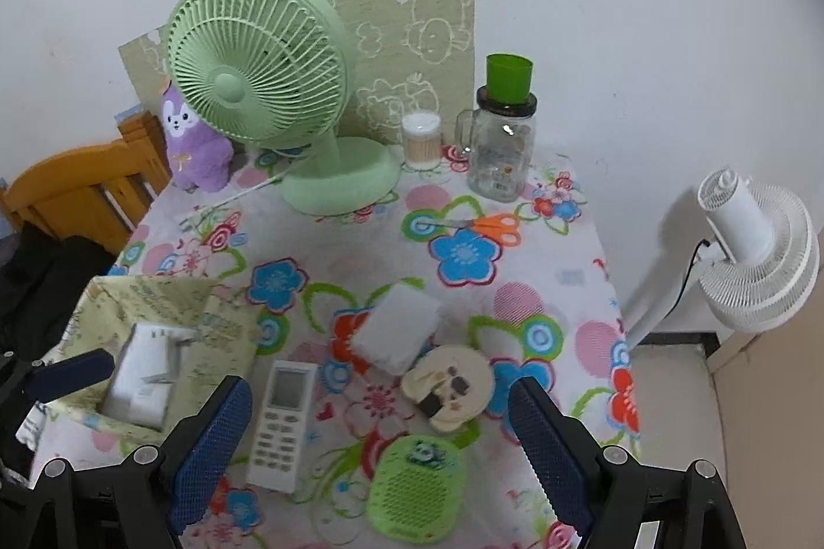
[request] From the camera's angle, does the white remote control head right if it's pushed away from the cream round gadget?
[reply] no
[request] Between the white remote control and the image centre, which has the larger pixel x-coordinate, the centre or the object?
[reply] the centre
